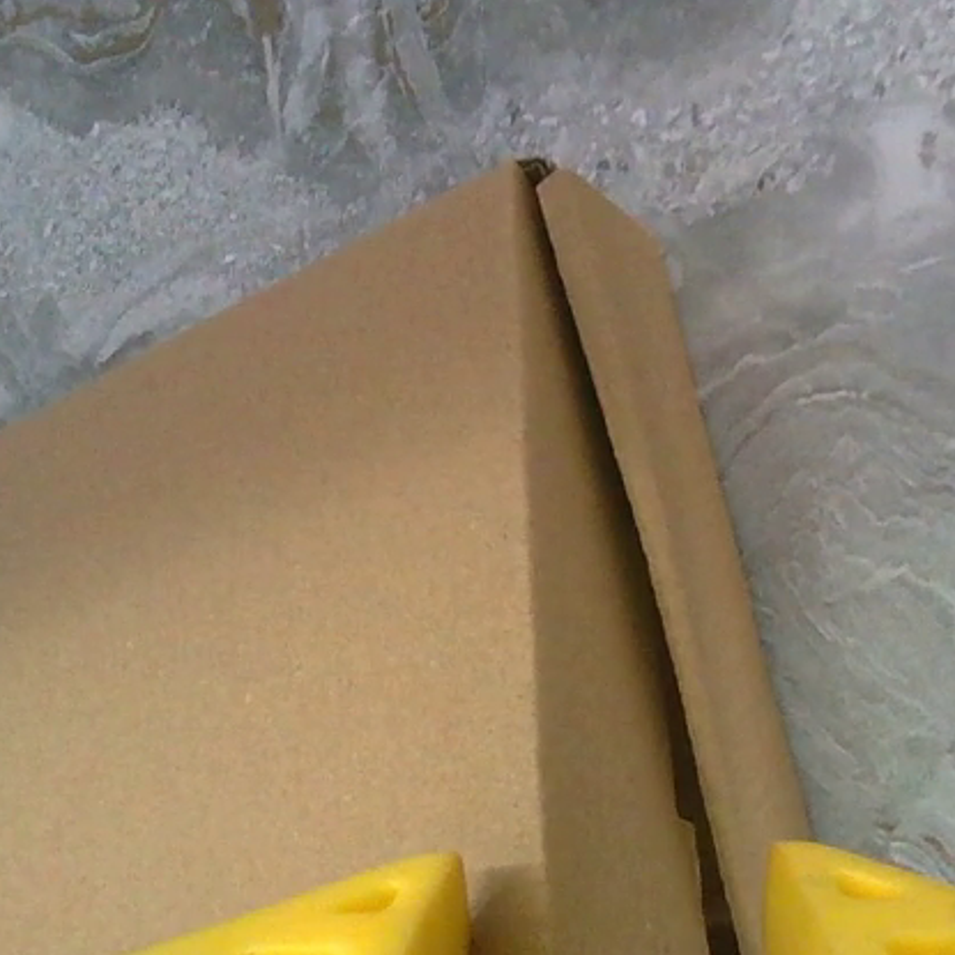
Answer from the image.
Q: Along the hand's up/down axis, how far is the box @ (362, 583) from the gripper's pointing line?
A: The box is 18mm up.
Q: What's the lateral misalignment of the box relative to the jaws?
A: Around 33mm left.
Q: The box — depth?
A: Its depth is about 118mm.
